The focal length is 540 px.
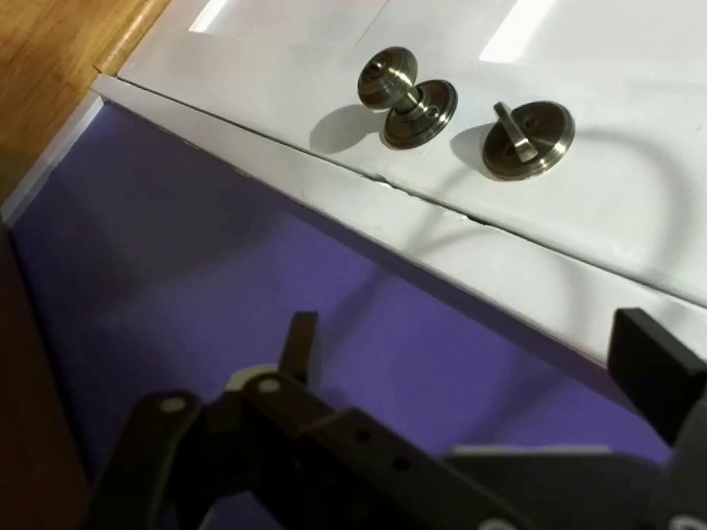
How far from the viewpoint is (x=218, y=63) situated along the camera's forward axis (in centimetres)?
77.3

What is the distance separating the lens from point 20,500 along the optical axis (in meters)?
0.401

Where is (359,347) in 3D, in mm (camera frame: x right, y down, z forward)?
(4, 56, 363)

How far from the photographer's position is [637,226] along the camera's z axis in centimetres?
28.5

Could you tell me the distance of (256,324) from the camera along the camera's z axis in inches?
17.37

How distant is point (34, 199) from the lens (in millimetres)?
1012

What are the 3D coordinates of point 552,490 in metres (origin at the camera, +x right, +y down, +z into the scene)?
(0.032, 0.036, 0.087)

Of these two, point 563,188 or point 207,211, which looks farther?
point 207,211

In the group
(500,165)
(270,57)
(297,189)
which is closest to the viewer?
(500,165)

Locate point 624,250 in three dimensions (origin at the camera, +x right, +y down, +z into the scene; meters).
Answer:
(0.143, -0.008, 0.282)

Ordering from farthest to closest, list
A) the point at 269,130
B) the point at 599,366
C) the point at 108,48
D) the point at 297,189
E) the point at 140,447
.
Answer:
1. the point at 108,48
2. the point at 269,130
3. the point at 297,189
4. the point at 599,366
5. the point at 140,447

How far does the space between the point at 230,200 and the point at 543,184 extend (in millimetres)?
332

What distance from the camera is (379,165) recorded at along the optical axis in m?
0.440

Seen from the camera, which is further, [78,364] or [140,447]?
[78,364]

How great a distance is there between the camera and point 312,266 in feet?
1.416

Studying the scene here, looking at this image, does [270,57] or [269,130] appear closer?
[269,130]

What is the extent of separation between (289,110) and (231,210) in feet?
0.419

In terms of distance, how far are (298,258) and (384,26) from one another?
268 millimetres

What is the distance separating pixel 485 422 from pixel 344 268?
164 mm

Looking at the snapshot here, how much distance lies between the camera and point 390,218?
1.254ft

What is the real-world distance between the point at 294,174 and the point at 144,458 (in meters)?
0.408

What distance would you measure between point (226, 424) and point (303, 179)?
376 millimetres

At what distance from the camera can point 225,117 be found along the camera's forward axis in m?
0.663
